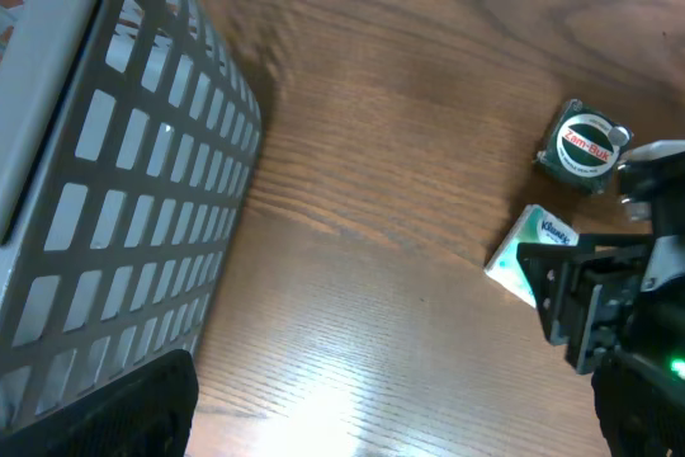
**How much farther forward along the tool axis is the green-and-white round label than the fingertips? In mm, please. Answer in a sentence.**
The green-and-white round label lies ahead of the gripper tips, along the gripper axis, by 283mm.

**Figure out whether the green-and-white round label lies left or right of the hand. Answer in a sentence.**
Relative to the end effector, the green-and-white round label falls on the right.

